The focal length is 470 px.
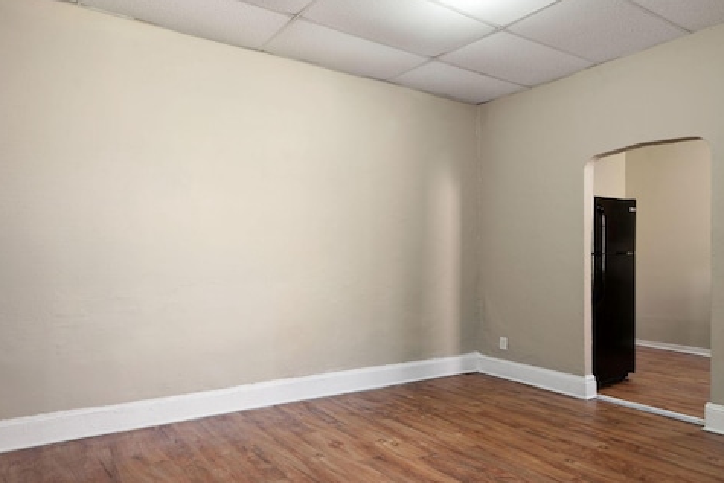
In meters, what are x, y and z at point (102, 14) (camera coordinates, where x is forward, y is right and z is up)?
(3.10, -1.75, 1.52)

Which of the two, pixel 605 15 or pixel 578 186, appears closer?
pixel 605 15

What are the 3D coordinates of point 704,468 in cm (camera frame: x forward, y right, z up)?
(285, 195, -131)

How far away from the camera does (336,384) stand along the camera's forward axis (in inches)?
161

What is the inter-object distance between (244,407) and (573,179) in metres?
3.45

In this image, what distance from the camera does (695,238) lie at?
20.8ft

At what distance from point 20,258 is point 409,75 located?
136 inches

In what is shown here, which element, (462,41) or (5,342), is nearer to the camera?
(5,342)

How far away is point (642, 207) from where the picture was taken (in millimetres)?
6831

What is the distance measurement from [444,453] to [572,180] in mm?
2747

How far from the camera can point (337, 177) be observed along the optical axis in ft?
13.9

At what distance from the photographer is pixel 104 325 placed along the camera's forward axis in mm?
3004

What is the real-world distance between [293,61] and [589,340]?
3.51 m

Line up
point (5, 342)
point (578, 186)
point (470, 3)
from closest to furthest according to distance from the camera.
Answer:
1. point (5, 342)
2. point (470, 3)
3. point (578, 186)

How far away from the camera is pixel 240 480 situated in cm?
241

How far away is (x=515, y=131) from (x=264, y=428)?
3.68m

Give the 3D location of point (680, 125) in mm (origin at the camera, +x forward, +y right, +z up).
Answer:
(3812, 2317, 837)

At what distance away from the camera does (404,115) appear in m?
4.72

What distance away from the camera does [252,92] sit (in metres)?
3.76

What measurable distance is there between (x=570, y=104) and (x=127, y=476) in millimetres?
4504

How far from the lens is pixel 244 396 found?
3.57m

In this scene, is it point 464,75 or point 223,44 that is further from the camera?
point 464,75

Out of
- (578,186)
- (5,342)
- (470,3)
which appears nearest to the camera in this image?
(5,342)
